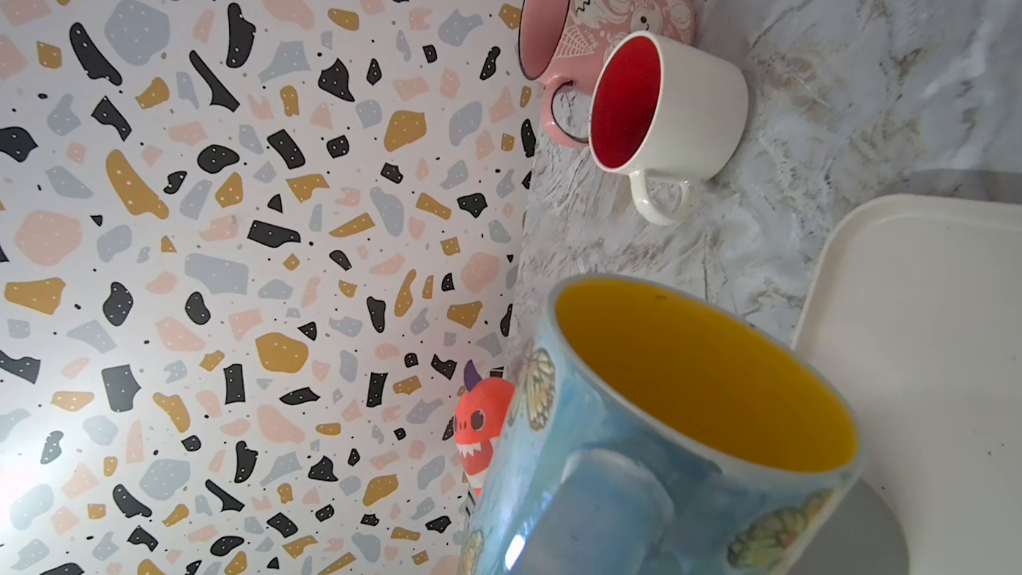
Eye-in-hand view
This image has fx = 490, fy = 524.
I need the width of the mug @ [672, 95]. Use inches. It's about 4.2 in across.
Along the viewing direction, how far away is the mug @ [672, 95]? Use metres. 0.308 m from the camera.
